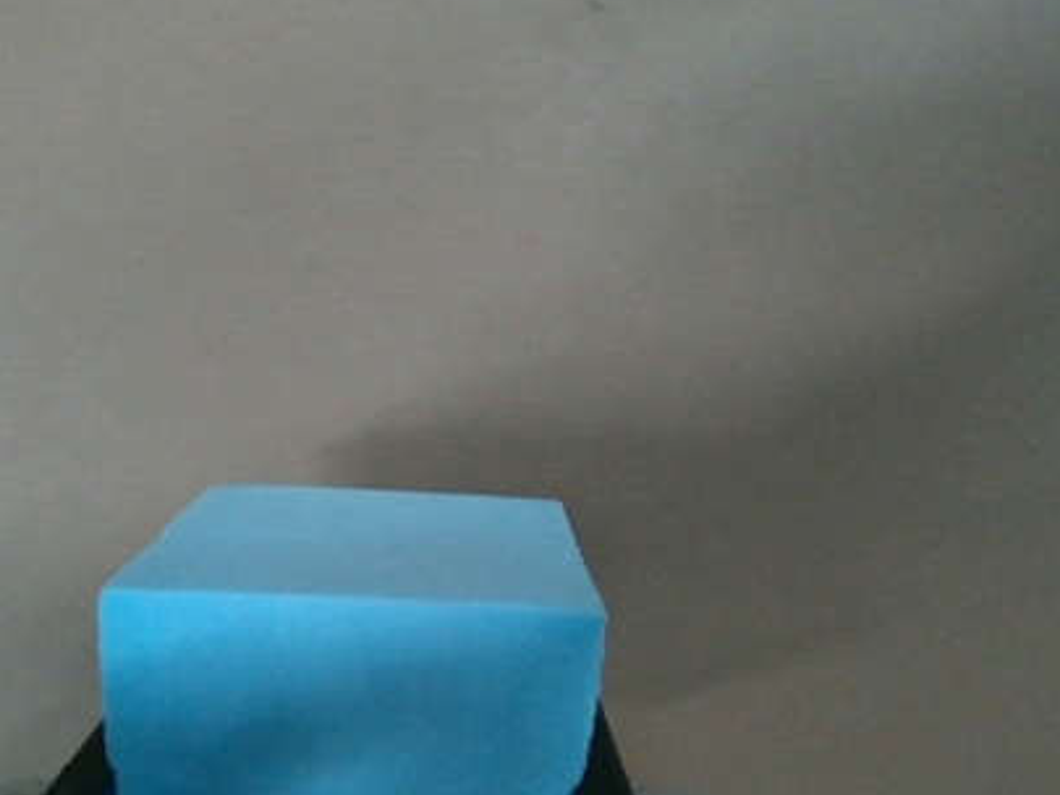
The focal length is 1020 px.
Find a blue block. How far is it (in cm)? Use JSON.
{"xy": [354, 676], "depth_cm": 11.8}
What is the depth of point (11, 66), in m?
0.201
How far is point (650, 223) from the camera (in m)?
0.205
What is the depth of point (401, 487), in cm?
20.7
